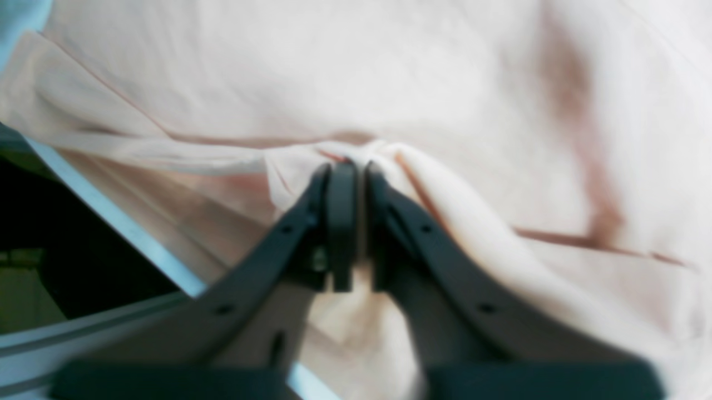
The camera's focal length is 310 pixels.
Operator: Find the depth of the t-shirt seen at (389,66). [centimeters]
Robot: 19.4
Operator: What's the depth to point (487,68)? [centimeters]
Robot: 18.1
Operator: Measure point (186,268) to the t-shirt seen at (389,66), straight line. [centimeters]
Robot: 20.9
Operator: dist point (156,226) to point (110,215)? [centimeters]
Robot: 5.3
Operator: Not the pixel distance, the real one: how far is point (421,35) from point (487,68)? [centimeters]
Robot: 4.5
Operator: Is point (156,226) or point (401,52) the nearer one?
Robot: point (401,52)
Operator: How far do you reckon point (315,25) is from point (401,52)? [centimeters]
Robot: 6.2
